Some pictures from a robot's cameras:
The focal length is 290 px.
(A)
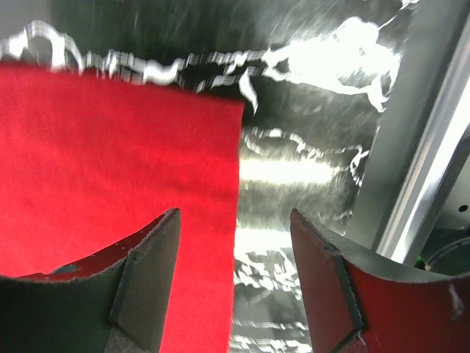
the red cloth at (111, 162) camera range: 18.4 cm
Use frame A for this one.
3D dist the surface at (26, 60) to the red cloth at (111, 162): 7.0 cm
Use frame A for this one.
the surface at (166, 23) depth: 14.7 cm
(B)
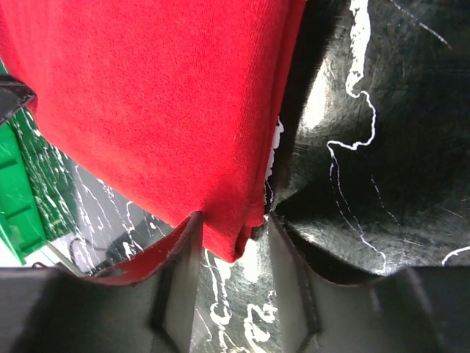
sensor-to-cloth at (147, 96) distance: 14.1 cm
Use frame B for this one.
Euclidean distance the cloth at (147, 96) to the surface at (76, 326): 12.2 cm
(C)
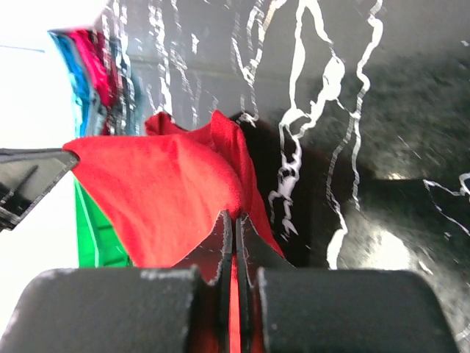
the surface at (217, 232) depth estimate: 11.1 cm
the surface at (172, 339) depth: 3.0 cm
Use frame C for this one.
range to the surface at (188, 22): 26.9 cm
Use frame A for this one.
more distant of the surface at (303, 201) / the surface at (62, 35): the surface at (303, 201)
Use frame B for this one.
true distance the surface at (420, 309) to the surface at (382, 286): 0.6 cm
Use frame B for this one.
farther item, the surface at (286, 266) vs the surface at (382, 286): the surface at (286, 266)
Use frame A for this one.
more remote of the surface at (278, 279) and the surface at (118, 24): the surface at (278, 279)
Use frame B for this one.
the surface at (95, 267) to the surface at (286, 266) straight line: 45.9 cm
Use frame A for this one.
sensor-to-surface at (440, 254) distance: 20.2 cm
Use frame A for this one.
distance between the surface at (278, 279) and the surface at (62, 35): 22.0 cm
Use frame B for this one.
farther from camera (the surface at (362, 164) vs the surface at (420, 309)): the surface at (362, 164)
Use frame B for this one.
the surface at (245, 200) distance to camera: 13.1 cm
